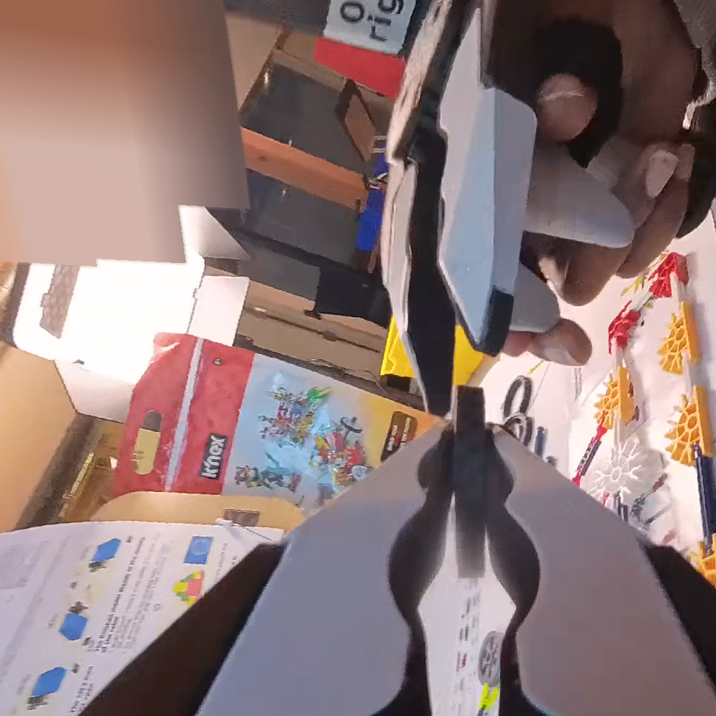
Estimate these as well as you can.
Along the camera's viewing axis, the red toy bag at x=258, y=432 is 71.6 centimetres out.
Comparing how far the spot at pixel x=162, y=324 and the spot at pixel x=575, y=250 are from the camera, the nearer is the spot at pixel x=575, y=250.
The spot at pixel x=271, y=470 sits deeper in the scene than the spot at pixel x=621, y=692, by 65.6 centimetres.
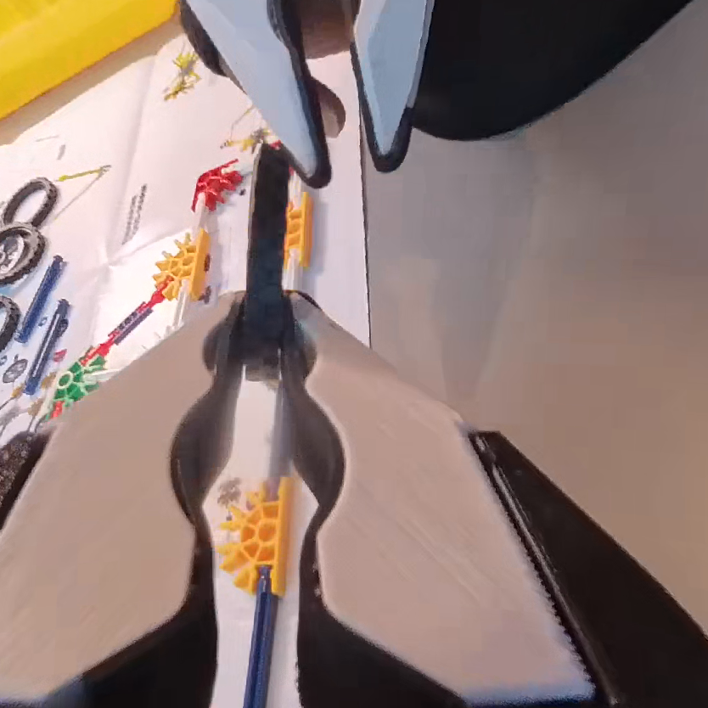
Along the camera's viewing axis, the spot at pixel x=521, y=121 is 26.1 centimetres out.
Comparing how far the black wheel at x=270, y=240 and the spot at pixel x=469, y=296 are from the camera, the nearer is the black wheel at x=270, y=240.
The spot at pixel x=699, y=167 sits deeper in the scene than the spot at pixel x=93, y=455, by 13.3 centimetres.
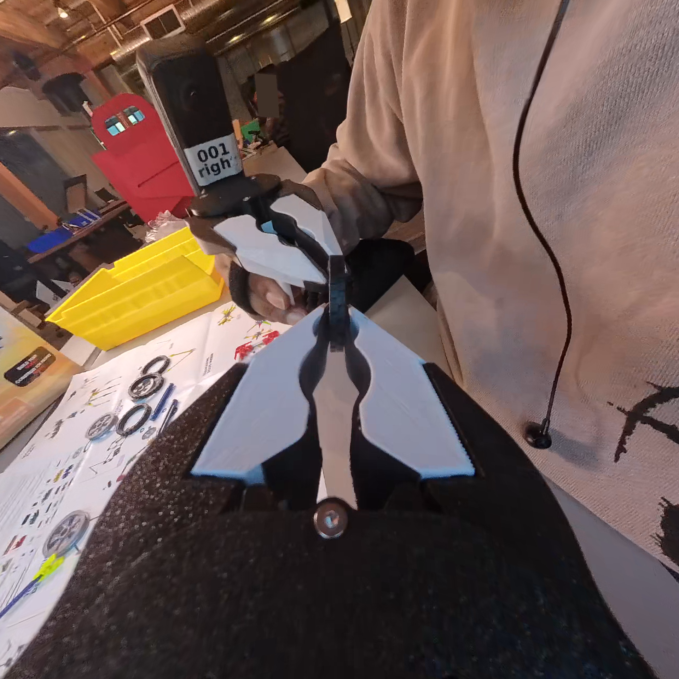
Along the camera's viewing axis, the white instruction sheet at x=110, y=422 is 37.4 centimetres out.
Comparing how far the red box at x=139, y=165 and the wheel at x=338, y=290 are from the camera, the nearer is the wheel.
The spot at pixel x=63, y=317 sits deeper in the scene than the spot at pixel x=433, y=400, by 41.9 centimetres.
